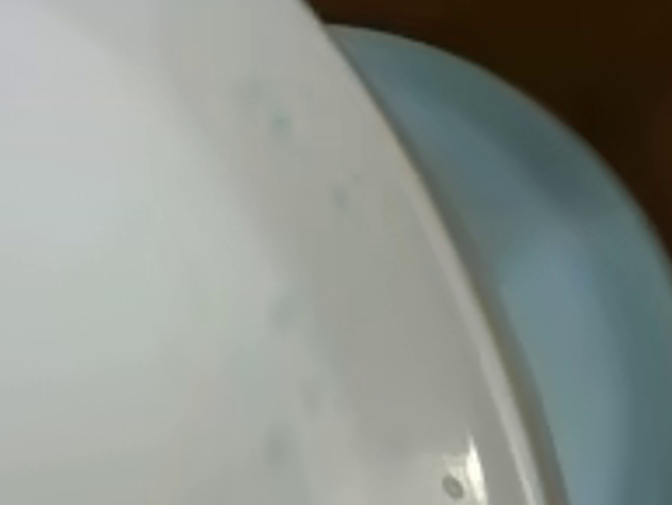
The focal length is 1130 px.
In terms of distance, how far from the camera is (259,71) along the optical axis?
116 mm

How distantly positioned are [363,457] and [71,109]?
50 millimetres

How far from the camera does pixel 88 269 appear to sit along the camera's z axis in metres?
0.14

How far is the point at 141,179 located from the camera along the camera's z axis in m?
0.13

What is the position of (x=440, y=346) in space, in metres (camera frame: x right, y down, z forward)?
(0.011, 0.009, 0.114)

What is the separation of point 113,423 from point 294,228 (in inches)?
1.43

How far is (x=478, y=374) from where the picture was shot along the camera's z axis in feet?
0.37

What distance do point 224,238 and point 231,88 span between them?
1.7 cm

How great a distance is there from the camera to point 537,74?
0.27m

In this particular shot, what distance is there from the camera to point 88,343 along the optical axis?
14.0cm

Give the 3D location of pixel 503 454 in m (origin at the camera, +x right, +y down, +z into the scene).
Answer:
(0.017, 0.020, 0.113)

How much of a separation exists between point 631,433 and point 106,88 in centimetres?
16.4

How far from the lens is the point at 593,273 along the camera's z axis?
0.26 metres

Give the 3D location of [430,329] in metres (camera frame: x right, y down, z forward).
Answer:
(0.010, 0.008, 0.114)

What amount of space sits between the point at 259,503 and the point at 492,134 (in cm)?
15.3

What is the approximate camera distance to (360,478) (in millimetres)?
122

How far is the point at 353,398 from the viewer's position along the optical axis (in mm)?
121
